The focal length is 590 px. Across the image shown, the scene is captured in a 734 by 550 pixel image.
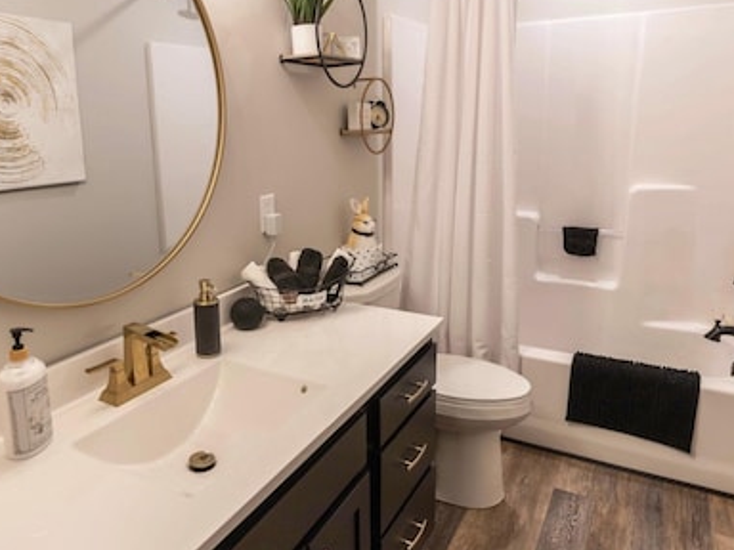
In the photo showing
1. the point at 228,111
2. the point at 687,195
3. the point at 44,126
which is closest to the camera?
the point at 44,126

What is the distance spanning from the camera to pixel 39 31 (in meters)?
1.07

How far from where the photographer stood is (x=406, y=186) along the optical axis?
2.59m

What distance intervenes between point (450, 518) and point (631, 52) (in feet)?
7.25

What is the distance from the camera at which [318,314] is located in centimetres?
182

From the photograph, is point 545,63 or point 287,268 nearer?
point 287,268

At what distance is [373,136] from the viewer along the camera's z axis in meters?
2.42

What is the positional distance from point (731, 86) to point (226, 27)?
90.6 inches

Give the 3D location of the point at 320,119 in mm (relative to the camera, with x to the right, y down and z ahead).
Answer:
(-168, -550, 2038)

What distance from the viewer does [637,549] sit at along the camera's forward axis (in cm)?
214

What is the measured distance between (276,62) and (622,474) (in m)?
2.09

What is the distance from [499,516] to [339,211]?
1.25 m

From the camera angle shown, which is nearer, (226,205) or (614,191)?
(226,205)

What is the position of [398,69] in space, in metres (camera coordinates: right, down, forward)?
(0.13, -0.88, 2.50)

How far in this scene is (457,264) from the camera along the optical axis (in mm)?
2411

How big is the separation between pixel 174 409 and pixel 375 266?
0.98 metres

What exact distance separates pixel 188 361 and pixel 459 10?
5.41 ft

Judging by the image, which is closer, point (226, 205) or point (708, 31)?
point (226, 205)

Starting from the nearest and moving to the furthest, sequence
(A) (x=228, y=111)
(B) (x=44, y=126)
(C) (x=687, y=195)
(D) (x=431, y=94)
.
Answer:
1. (B) (x=44, y=126)
2. (A) (x=228, y=111)
3. (D) (x=431, y=94)
4. (C) (x=687, y=195)

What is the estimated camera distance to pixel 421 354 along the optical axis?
5.58 ft

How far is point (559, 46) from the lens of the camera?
9.67 ft

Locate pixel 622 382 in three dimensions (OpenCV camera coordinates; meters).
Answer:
(0.99, 0.41, 2.50)

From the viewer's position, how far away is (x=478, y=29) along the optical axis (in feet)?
7.27
